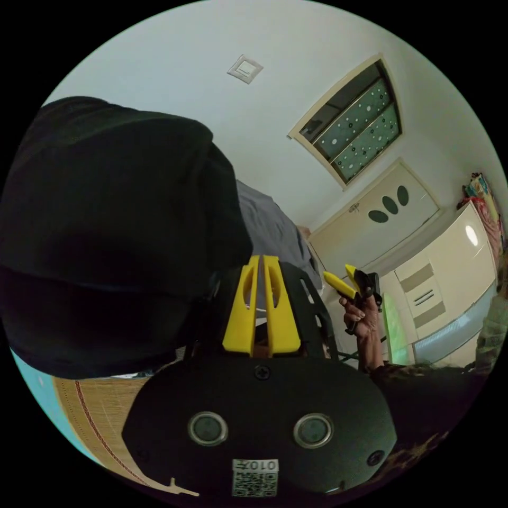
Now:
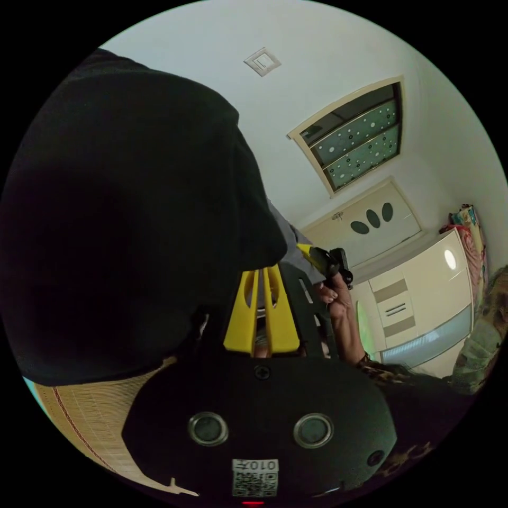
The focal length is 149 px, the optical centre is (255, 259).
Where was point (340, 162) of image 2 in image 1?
[346, 152]
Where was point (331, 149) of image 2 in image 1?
[334, 141]
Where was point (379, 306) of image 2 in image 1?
[407, 296]
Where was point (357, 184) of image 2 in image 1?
[367, 172]
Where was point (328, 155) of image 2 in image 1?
[333, 148]
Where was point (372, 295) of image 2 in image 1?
[399, 285]
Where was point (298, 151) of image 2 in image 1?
[302, 149]
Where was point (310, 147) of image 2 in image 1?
[313, 143]
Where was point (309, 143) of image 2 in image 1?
[311, 139]
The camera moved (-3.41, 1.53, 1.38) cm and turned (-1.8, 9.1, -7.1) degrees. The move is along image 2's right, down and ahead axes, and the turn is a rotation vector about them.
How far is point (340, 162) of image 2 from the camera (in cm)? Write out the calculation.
Match in image 1: (346, 152)
Lens distortion: too large to triangulate
Depth: about 175.6 cm
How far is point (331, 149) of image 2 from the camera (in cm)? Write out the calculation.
Match in image 1: (334, 141)
Lens distortion: too large to triangulate
Depth: about 155.3 cm
